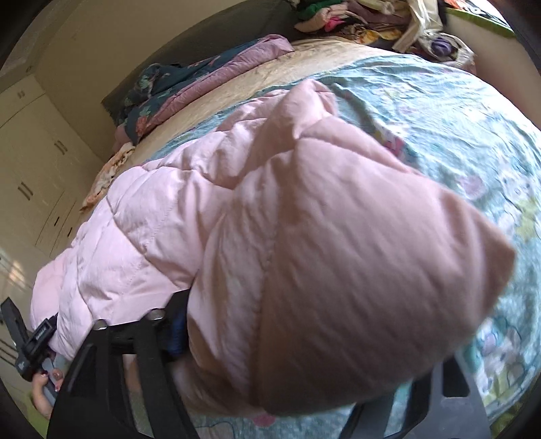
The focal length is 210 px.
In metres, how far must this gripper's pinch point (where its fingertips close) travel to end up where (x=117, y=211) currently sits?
0.15

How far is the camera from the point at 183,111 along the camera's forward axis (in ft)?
3.18

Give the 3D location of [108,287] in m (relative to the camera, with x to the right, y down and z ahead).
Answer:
(-0.111, 0.045, 0.106)

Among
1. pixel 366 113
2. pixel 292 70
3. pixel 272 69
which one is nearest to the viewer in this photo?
pixel 366 113

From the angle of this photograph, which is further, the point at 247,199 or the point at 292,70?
the point at 292,70

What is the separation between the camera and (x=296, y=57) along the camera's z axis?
0.72 metres

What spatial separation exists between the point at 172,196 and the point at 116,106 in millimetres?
2369

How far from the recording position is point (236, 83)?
0.81 m

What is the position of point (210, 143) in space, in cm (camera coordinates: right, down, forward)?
(-4.8, -6.4, 15.7)

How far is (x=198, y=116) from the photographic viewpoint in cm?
66.9

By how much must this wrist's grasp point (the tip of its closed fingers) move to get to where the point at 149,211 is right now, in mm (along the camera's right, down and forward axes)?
(-87, -43, 2)

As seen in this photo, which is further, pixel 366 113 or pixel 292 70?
pixel 292 70

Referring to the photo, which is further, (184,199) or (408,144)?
(408,144)

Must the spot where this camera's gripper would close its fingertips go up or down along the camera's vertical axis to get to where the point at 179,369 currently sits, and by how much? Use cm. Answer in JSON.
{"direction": "down", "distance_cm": 2.1}

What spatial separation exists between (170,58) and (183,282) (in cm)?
215.3

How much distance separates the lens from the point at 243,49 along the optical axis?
933 millimetres

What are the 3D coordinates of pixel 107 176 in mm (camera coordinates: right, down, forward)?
(-950, -263, 923)

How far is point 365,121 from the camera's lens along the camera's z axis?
239 millimetres

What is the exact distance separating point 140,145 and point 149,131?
15.8cm

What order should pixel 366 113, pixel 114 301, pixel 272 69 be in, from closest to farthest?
pixel 114 301 → pixel 366 113 → pixel 272 69

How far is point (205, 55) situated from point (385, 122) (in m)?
1.91

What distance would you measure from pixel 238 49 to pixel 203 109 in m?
0.67

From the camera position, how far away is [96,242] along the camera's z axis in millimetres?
144

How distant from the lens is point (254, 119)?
0.15 metres

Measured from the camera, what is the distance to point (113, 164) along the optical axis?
3.224 feet

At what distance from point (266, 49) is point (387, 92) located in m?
0.99

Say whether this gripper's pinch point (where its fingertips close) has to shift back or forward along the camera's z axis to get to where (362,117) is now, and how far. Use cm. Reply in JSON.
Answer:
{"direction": "forward", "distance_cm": 11.8}
